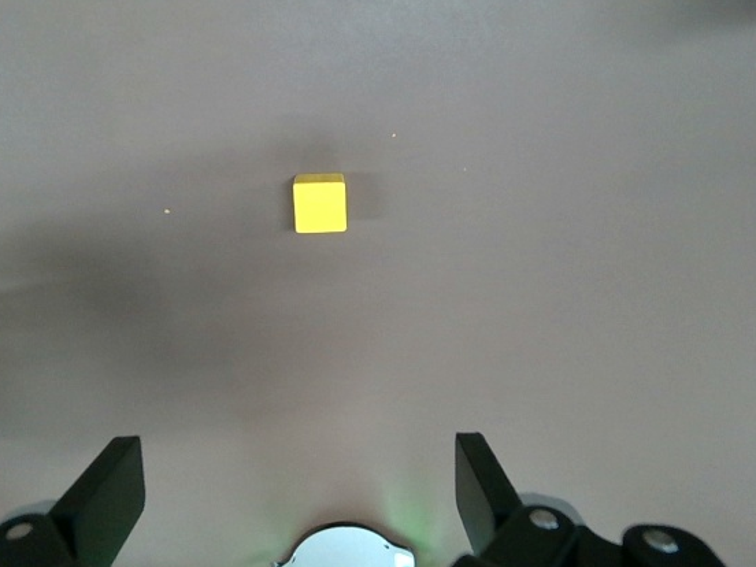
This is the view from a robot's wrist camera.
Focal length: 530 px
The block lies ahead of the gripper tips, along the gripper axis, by 35.2 cm.
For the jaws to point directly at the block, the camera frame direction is up.
